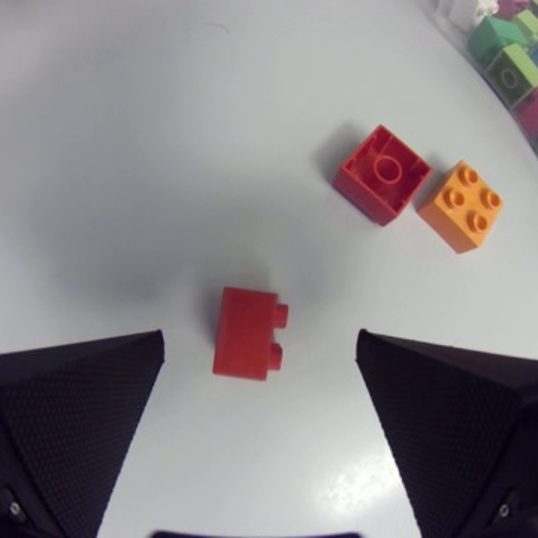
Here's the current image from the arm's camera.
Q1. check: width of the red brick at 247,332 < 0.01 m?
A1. no

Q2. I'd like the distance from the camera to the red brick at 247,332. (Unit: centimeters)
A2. 11.5 cm

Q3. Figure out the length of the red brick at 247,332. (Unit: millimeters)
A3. 32 mm

